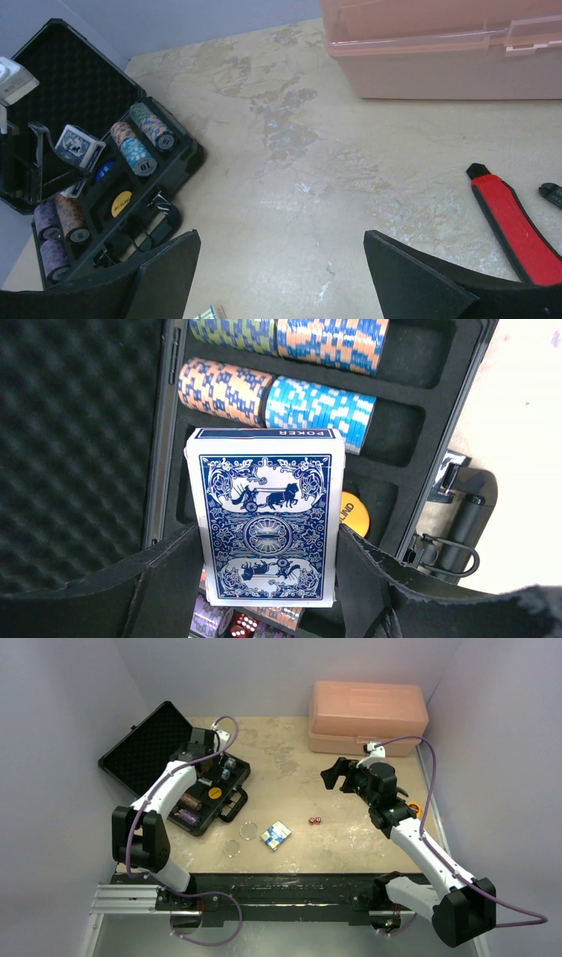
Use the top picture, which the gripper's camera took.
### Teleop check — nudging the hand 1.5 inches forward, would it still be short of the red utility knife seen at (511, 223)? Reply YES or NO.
YES

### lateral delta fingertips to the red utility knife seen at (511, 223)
8.6 inches to the right

